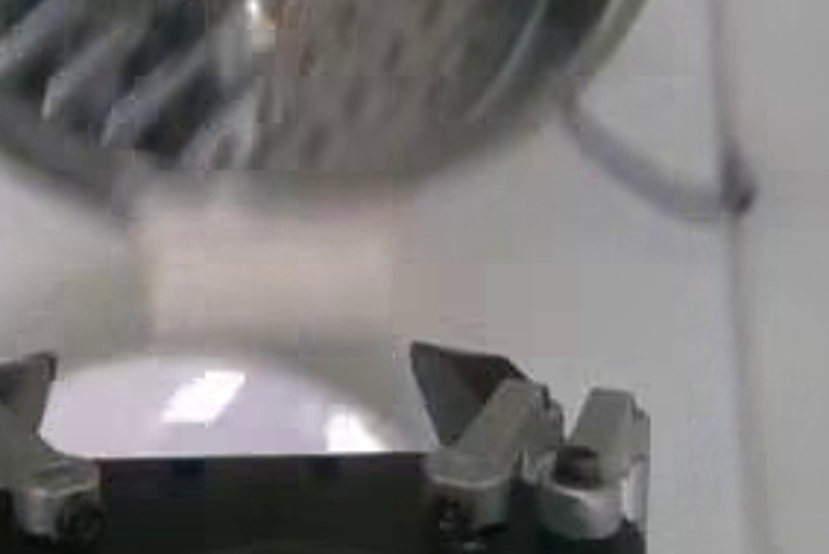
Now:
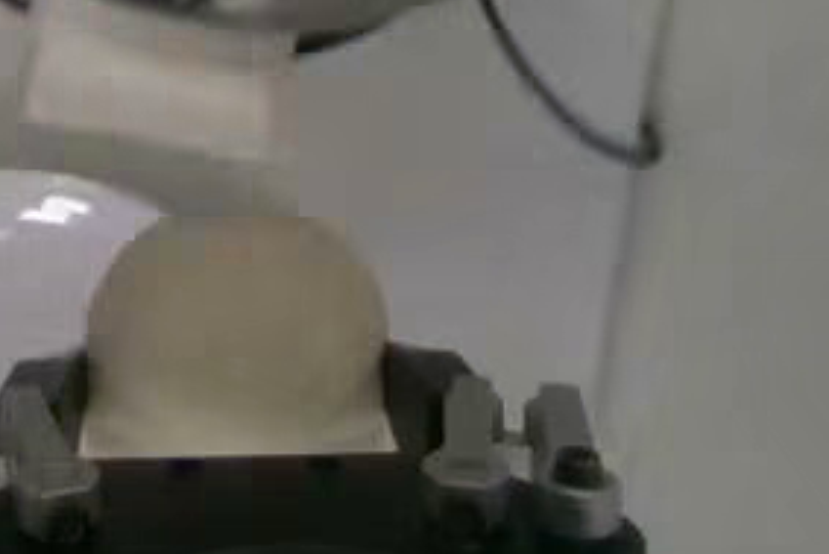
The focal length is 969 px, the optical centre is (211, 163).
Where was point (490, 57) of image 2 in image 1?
[558, 142]
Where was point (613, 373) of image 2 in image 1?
[763, 436]
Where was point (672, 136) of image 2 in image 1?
[757, 183]
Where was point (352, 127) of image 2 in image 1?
[439, 242]
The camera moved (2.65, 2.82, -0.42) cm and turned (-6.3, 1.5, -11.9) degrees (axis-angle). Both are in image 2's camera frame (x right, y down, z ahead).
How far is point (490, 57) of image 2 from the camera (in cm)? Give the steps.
Match in image 1: (558, 142)
Lens distortion: small
Without the rotation = (558, 142) rotated by (6.3, -1.5, 11.9) degrees = (539, 106)
Shift in x = 539 - 490 = 49 px
Pixels from centre = 539 - 211 = 328 px
Depth = (focal length × move right - pixels from centre × move ahead) / shift = (969 × 2.65 - 328 × (-0.42)) / 49 = (2567.85 - (-137.76)) / 49 = 2705.61 / 49 = 55.2 cm
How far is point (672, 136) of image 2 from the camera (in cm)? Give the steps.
Match in image 1: (757, 183)
Lens distortion: small
Without the rotation = (757, 183) rotated by (6.3, -1.5, 11.9) degrees = (718, 185)
Shift in y = 185 - 136 = 49 px
Pixels from centre = 185 - 163 = 22 px
Depth = (focal length × move down - pixels from centre × move ahead) / shift = (969 × 2.82 - 22 × (-0.42)) / 49 = (2732.58 - (-9.24)) / 49 = 2741.82 / 49 = 56.0 cm
